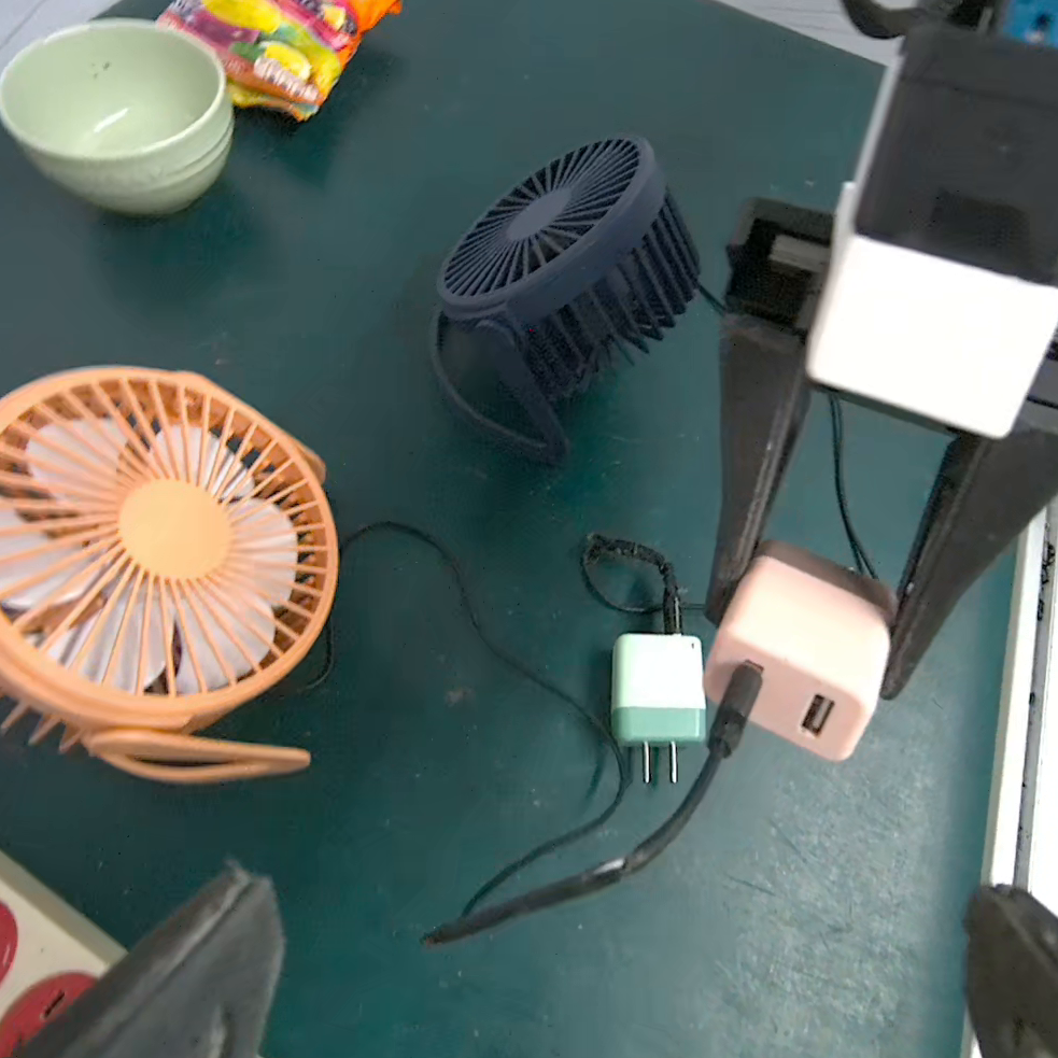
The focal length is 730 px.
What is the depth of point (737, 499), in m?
0.197
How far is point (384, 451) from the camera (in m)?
0.389
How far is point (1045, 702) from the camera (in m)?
0.382
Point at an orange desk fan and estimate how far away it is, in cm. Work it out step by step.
Pixel: (126, 582)
Edges: (99, 758), (159, 372)
Size in the image = √((159 - 99)² + (758 - 372)²) = 391 px
Actual size ≈ 13.4 cm
Distance from the camera = focal length × actual size / size in the image = 730 × 13.4 / 391 = 25.0 cm
